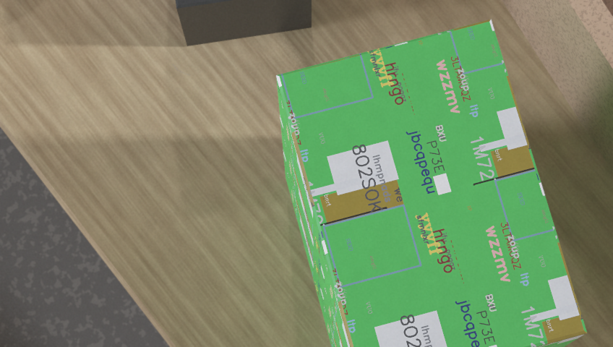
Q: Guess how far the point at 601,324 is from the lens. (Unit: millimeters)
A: Roughly 616 mm
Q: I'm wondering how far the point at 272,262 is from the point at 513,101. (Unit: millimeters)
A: Roughly 177 mm
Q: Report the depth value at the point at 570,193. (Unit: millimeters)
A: Roughly 627 mm
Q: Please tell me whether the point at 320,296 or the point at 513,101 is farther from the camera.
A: The point at 320,296
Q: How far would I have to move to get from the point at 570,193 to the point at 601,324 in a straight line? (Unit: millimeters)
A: Roughly 54 mm
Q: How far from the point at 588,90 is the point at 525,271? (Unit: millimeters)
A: Roughly 158 mm
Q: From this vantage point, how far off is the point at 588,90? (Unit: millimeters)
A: Roughly 601 mm
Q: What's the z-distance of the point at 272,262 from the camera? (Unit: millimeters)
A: Roughly 622 mm
